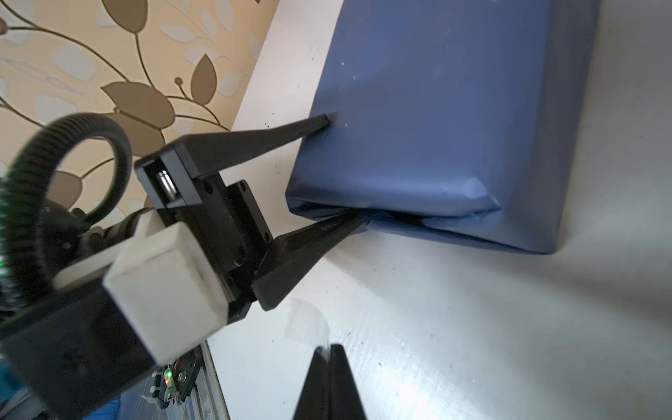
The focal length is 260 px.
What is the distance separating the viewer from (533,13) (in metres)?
0.088

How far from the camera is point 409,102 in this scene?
0.375ft

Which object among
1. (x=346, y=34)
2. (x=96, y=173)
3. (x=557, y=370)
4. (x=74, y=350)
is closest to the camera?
(x=74, y=350)

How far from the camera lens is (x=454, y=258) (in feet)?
0.517

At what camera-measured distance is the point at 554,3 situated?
89 mm

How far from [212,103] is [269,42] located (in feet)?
0.673

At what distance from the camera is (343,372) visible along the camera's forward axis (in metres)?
0.077

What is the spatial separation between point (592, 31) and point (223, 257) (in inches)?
8.53

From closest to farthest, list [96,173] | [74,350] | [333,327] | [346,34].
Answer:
[74,350] < [346,34] < [333,327] < [96,173]

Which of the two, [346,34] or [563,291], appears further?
[346,34]

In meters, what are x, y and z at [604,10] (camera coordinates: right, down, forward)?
(0.138, -0.096, 0.137)

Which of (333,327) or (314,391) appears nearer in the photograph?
(314,391)

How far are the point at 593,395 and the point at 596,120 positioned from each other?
0.112 metres

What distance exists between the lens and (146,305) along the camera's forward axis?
0.231 ft

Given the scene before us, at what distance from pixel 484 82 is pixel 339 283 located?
0.556ft

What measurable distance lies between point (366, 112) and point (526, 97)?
6.9 centimetres

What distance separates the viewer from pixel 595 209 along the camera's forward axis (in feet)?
0.388

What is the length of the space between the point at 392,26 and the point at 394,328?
167 mm

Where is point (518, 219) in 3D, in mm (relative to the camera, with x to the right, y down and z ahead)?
(59, 3, 87)

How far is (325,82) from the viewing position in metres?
0.177

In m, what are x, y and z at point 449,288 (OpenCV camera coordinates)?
(0.066, 0.043, 0.155)

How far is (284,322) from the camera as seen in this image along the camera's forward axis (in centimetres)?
26.2

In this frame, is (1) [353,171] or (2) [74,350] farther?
(1) [353,171]
